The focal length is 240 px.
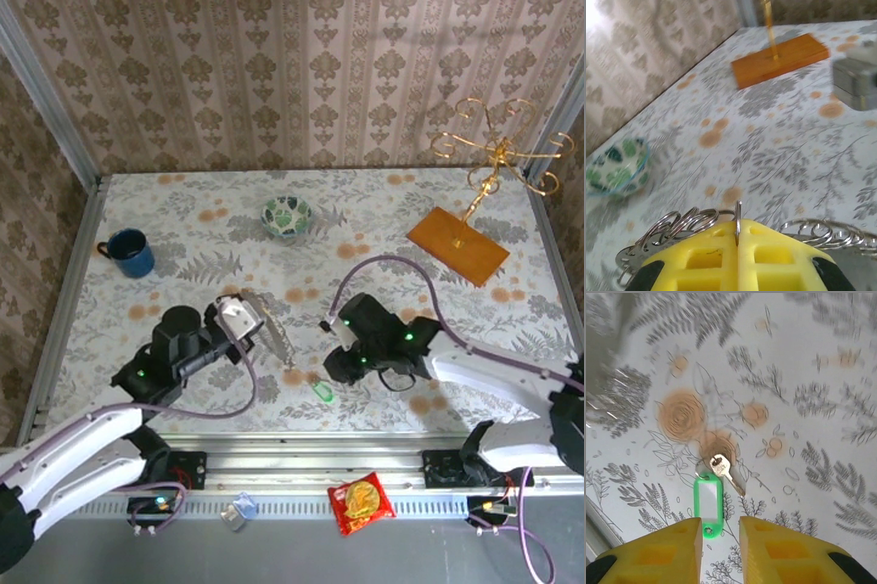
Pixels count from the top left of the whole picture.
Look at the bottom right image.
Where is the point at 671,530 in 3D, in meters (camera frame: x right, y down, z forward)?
(-0.020, 0.031, 0.078)

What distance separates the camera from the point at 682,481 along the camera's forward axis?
18.2cm

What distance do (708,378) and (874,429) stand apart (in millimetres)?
118

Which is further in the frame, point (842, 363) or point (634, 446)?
point (634, 446)

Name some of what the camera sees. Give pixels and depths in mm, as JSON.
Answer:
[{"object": "silver key", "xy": [725, 469], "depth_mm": 173}, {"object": "bright green plastic tag", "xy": [708, 502], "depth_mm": 174}]

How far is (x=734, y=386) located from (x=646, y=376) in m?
0.08

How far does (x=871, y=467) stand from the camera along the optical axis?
15.3cm

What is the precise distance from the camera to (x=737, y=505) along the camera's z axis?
0.17m

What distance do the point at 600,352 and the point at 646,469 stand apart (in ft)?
0.38

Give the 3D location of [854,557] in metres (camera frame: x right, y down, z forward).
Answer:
(0.078, 0.075, 0.153)

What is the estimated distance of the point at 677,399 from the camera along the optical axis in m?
0.19

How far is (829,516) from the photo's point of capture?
157mm

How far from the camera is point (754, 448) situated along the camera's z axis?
17.0cm

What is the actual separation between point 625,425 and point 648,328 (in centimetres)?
8.4

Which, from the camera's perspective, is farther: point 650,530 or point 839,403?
point 650,530

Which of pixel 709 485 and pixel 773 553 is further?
pixel 709 485

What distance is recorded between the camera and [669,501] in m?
0.18

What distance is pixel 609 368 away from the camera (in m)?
0.20
